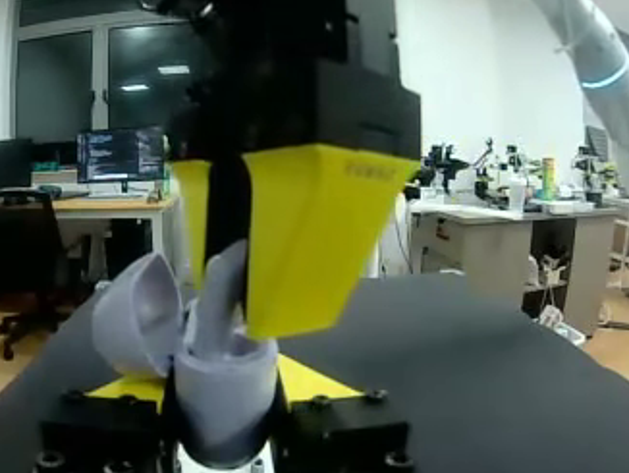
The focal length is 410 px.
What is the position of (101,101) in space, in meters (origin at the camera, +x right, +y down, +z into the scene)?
(-1.580, -1.024, 2.633)

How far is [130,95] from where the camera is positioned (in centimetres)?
267.7

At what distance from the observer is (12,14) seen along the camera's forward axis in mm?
2248

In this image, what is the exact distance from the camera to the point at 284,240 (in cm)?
6.5

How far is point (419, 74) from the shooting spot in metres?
2.75

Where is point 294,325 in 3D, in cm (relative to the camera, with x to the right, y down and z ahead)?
(-0.3, 1.7, 7.6)

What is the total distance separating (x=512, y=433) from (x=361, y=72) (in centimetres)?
36.0

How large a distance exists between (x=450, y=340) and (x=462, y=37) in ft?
9.68

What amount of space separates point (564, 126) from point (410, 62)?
1.58 m

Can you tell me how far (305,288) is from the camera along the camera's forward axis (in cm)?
7.1

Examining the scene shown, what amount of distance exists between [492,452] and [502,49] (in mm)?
3335

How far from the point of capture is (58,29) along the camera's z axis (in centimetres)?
242.2

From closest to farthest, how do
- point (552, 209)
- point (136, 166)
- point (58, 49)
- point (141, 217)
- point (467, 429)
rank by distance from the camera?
point (467, 429), point (552, 209), point (141, 217), point (136, 166), point (58, 49)

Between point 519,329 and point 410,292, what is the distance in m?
0.22

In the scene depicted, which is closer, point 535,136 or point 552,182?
point 552,182

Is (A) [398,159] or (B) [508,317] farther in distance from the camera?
(B) [508,317]

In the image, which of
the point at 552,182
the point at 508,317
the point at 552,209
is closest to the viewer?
the point at 508,317

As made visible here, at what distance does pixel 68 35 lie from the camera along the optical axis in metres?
2.47

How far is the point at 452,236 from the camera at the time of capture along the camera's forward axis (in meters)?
1.63

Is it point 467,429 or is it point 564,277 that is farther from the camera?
point 564,277

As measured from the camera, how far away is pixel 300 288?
70 mm

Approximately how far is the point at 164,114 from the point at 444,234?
2154 mm

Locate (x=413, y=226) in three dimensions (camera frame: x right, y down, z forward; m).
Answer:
(0.500, -0.042, 1.993)
